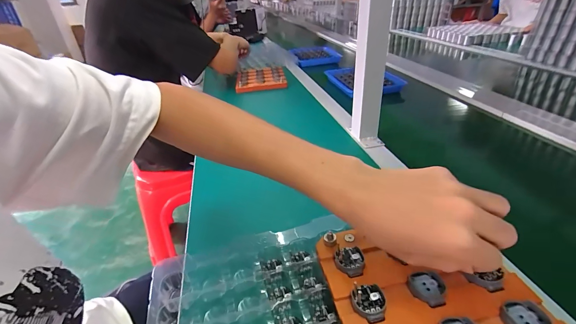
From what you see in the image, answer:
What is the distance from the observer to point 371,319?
212mm

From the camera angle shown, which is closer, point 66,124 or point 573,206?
point 66,124

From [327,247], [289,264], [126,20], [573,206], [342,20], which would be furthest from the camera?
[342,20]

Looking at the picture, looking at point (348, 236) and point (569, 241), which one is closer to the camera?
point (348, 236)

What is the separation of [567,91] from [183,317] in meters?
1.153

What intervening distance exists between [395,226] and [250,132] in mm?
142

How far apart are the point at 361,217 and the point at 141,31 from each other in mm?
802

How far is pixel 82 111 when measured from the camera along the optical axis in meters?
0.230

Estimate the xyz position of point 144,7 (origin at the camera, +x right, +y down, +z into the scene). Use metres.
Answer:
(-0.359, -0.386, 0.706)

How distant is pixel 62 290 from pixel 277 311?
0.190 meters

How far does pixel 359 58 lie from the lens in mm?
1511

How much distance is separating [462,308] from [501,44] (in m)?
1.411

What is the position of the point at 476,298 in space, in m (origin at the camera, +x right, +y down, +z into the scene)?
(0.147, 0.107, 0.220)

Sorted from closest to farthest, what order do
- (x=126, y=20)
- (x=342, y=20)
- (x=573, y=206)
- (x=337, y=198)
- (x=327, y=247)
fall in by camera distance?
(x=337, y=198), (x=327, y=247), (x=126, y=20), (x=573, y=206), (x=342, y=20)

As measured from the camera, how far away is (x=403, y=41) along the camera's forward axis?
1670 millimetres

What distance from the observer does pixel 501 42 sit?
3.965ft

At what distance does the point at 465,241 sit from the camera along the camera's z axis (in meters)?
0.180

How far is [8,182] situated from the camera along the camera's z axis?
0.210 m

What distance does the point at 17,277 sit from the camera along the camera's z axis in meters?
0.203

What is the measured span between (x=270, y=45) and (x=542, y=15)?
0.998m

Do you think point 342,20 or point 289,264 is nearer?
point 289,264

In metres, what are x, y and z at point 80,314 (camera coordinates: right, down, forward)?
(-0.200, 0.146, 0.271)

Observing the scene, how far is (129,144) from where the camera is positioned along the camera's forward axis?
0.883 ft
